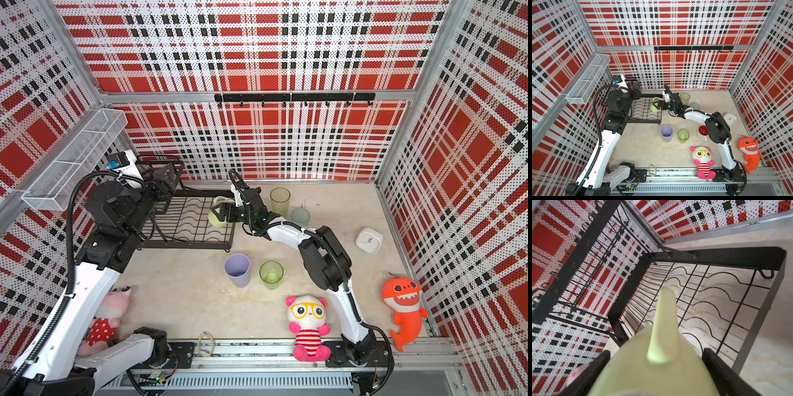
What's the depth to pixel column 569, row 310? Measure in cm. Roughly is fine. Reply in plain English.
Roughly 42 cm from the viewpoint.
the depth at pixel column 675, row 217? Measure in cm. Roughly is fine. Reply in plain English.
43 cm, roughly.
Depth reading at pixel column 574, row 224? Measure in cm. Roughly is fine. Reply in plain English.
Looks like 37 cm.
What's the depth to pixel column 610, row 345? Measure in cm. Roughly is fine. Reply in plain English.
Depth: 44 cm.
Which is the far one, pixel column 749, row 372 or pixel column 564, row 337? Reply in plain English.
Pixel column 564, row 337 is the more distant one.
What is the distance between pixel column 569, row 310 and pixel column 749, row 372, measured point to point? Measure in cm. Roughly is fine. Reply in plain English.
About 57 cm, straight-line.
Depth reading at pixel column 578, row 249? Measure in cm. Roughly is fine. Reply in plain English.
I'd say 17 cm.
